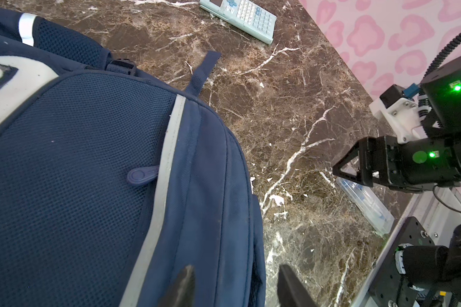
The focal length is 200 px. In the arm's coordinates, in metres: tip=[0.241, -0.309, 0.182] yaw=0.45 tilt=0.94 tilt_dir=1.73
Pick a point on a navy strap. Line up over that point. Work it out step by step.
Navy strap: pixel (202, 73)
Where the gripper would land: (207, 268)
Gap right in the picture ≈ 0.000 m
Gap up in the picture ≈ 0.274 m
Picture right, in the arm's axes = (cos(yaw), sin(yaw)) = (cos(0.45), sin(0.45)) = (0.900, 0.435)
Picture up, in the arm's axes = (-sin(yaw), cos(yaw)) = (-0.435, 0.900)
Move = gap right × picture right + gap up × picture up = 0.000 × (0.900, 0.435) + 0.274 × (-0.435, 0.900) = (-0.119, 0.247) m
Goal = tip + move = (0.241, -0.309) + (-0.119, 0.247) = (0.122, -0.062) m
Distance to move = √((-0.119)² + 0.247²) = 0.274 m
Already lined up (within 0.02 m)? 0.274 ≥ 0.02, so no
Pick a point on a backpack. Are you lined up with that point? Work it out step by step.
Backpack: pixel (104, 194)
Where the gripper would land: (207, 268)
Gap right in the picture ≈ -0.076 m
Gap up in the picture ≈ 0.045 m
Picture right, in the arm's axes = (cos(yaw), sin(yaw)) = (cos(0.45), sin(0.45)) = (0.900, 0.435)
Picture up, in the arm's axes = (-sin(yaw), cos(yaw)) = (-0.435, 0.900)
Move = gap right × picture right + gap up × picture up = -0.076 × (0.900, 0.435) + 0.045 × (-0.435, 0.900) = (-0.088, 0.007) m
Goal = tip + move = (0.241, -0.309) + (-0.088, 0.007) = (0.153, -0.302) m
Distance to move = √((-0.088)² + 0.007²) = 0.088 m
Lined up (within 0.02 m)? 0.088 ≥ 0.02, so no
